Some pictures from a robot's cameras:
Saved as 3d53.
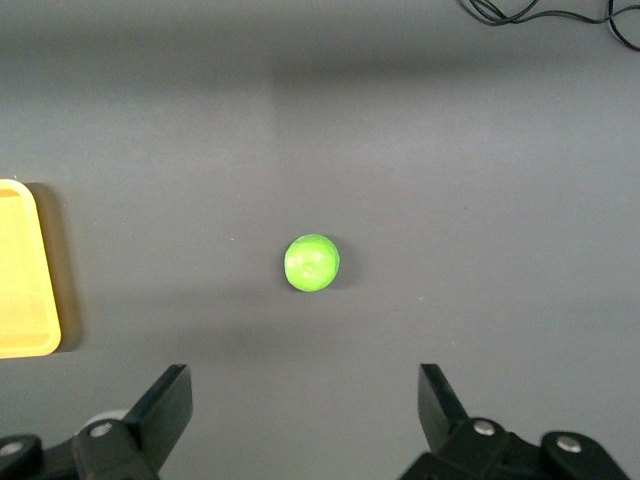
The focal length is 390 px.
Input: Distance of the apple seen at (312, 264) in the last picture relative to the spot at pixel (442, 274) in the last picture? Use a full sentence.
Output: In the real scene, the spot at pixel (442, 274) in the last picture and the apple seen at (312, 264) in the last picture are separated by 20.5 cm, point to point.
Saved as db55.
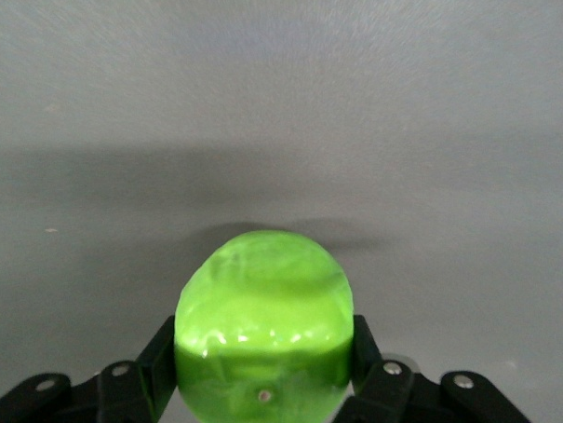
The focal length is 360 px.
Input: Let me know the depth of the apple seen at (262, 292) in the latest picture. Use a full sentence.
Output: The apple seen at (262, 292) in the latest picture appears at a camera distance of 12.2 cm.
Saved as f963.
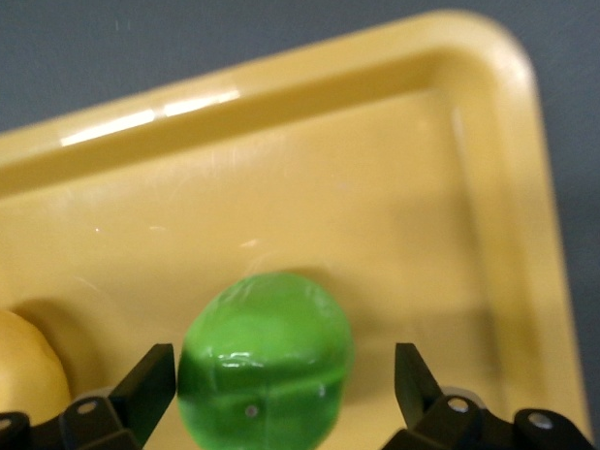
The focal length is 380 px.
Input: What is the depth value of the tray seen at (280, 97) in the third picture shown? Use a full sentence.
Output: The z-distance from the camera to the tray seen at (280, 97) in the third picture shown is 16.7 cm.
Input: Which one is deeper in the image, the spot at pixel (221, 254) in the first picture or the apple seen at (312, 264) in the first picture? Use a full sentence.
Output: Comparing the apple seen at (312, 264) in the first picture with the spot at pixel (221, 254) in the first picture, the object at greater depth is the spot at pixel (221, 254) in the first picture.
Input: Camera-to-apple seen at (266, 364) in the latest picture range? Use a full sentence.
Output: The picture puts the apple seen at (266, 364) in the latest picture at a depth of 13.1 cm.
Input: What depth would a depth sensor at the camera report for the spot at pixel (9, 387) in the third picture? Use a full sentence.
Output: The depth of the spot at pixel (9, 387) in the third picture is 16.6 cm.
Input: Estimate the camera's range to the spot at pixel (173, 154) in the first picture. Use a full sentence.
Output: The z-distance from the camera to the spot at pixel (173, 154) in the first picture is 55.7 cm.
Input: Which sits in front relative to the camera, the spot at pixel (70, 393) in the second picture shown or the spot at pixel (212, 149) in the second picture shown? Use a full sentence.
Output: Of the spot at pixel (70, 393) in the second picture shown and the spot at pixel (212, 149) in the second picture shown, the camera is closer to the spot at pixel (70, 393) in the second picture shown.
